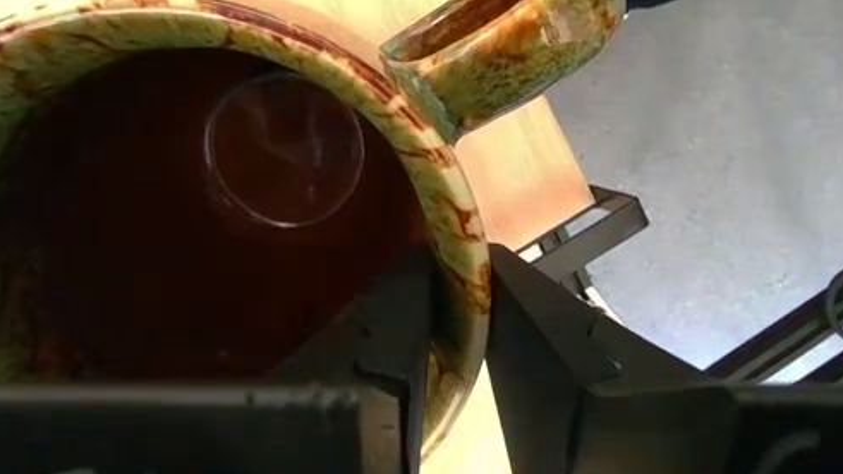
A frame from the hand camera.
[INFO] depth of the handle: 0.094m
[INFO] end effector centering move for the handle: right: 0.008m, up: 0.046m
